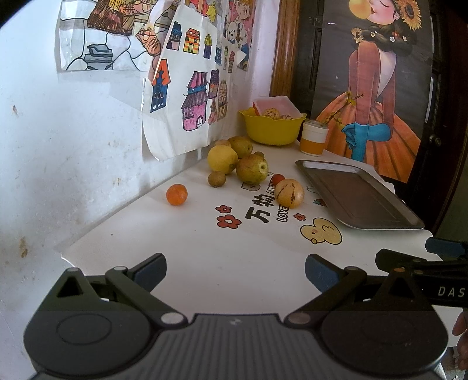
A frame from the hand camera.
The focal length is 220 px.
[request] Quick check: the tan fruit at (x=288, y=191) wider than 0.07 meters? True or false?
[reply] False
[request] Can I get the width of the brown-yellow fruit at (x=252, y=168)?
[reply] 0.054 meters
[request] Who is nearer to the camera, the small orange fruit at (x=176, y=194) or the yellow bowl?
[reply] The small orange fruit
[request] how wide the small orange fruit at (x=176, y=194) is?
[reply] 0.029 meters
[request] depth from camera for the white-and-orange cup
[reply] 0.600 meters
